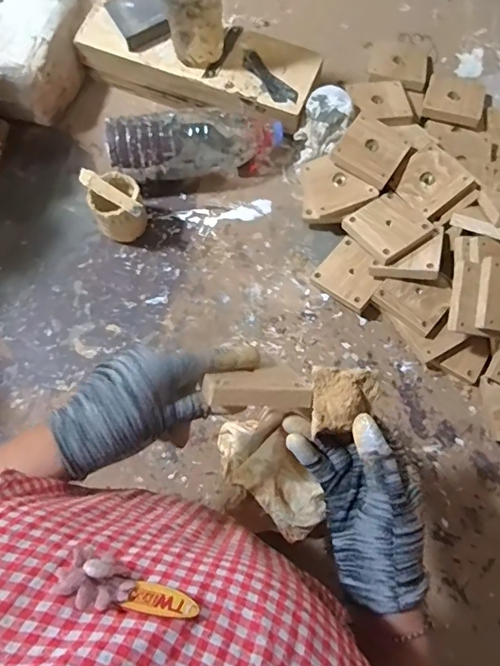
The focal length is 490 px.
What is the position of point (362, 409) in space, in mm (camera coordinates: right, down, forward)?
(86, 58, 373)

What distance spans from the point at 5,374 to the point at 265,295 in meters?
0.344

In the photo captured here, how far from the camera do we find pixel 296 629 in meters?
0.243

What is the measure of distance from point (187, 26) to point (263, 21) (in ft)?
0.799

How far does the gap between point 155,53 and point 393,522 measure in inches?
26.40

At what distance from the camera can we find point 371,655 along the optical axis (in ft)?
1.111

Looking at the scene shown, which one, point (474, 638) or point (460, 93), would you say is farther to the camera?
point (460, 93)

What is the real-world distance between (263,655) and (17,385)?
0.486m

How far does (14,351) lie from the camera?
0.619 metres

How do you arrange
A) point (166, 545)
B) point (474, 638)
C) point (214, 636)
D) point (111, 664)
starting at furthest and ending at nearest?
point (474, 638) → point (166, 545) → point (214, 636) → point (111, 664)

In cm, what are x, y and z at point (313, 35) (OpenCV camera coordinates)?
(10.5, -49.4, 80.9)

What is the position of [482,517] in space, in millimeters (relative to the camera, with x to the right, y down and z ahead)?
(277, 220, 581)

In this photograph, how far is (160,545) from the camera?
0.275 meters

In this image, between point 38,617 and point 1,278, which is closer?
point 38,617

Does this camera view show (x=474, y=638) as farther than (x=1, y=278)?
No

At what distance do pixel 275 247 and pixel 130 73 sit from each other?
32.7 centimetres

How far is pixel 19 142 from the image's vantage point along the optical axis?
711 mm

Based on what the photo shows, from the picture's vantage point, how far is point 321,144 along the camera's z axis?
674 mm

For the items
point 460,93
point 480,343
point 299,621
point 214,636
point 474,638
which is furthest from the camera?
point 460,93

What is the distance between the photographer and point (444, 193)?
62.9cm

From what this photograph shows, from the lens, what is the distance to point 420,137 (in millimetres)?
677

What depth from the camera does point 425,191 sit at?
0.636 m

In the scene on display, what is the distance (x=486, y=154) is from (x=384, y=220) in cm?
20.6
